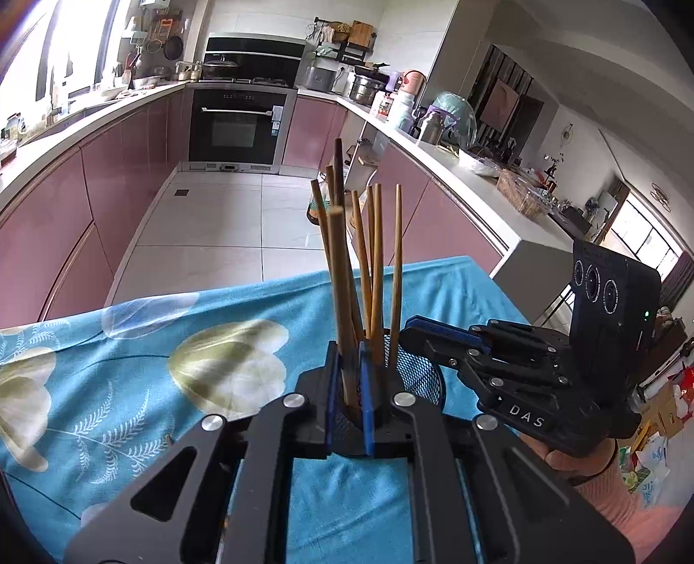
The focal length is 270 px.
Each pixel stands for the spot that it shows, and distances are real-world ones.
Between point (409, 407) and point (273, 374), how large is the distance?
8.11 inches

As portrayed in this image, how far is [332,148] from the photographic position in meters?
2.030

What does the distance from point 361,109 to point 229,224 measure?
3.588 feet

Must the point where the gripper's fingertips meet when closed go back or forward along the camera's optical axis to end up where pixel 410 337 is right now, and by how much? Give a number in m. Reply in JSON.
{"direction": "forward", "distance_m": 0.035}

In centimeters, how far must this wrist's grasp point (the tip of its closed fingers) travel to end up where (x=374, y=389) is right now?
4.5

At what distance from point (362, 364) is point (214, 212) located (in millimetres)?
1789

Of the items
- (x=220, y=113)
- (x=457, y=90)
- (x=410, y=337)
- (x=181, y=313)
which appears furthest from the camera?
(x=220, y=113)

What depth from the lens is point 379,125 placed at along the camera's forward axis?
1168 millimetres

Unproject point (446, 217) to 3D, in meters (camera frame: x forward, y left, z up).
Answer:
(0.794, -0.311, 0.200)

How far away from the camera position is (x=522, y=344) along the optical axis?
0.153 meters

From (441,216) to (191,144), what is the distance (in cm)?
203.1

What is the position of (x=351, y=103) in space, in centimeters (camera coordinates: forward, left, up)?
(158.7, -1.4, 125.1)

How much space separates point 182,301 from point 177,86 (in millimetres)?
1930

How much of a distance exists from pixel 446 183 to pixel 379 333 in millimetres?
755

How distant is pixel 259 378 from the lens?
241 mm

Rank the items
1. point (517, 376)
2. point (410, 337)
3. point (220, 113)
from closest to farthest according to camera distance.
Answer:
point (517, 376), point (410, 337), point (220, 113)

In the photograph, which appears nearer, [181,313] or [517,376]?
[517,376]

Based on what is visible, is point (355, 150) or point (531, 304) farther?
point (355, 150)

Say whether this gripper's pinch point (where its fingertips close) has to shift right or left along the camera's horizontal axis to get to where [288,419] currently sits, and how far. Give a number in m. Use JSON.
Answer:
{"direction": "left", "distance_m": 0.018}

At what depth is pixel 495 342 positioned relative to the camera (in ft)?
0.536

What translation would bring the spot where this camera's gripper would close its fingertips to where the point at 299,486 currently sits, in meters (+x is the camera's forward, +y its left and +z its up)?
(0.046, 0.043, -0.143)

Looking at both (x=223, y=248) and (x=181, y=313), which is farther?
(x=223, y=248)

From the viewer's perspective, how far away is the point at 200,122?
1.592m

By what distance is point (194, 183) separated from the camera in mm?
1755

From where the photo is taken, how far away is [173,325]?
0.780 feet

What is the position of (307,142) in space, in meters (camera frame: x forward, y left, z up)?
(2.022, 0.353, 1.162)

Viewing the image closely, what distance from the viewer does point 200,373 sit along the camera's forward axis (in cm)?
21.7
